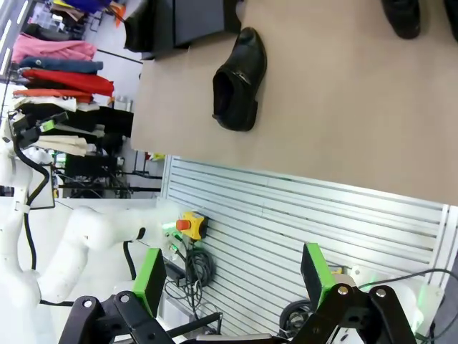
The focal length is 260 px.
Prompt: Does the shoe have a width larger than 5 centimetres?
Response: Yes

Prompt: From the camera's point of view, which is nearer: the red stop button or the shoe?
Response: The shoe

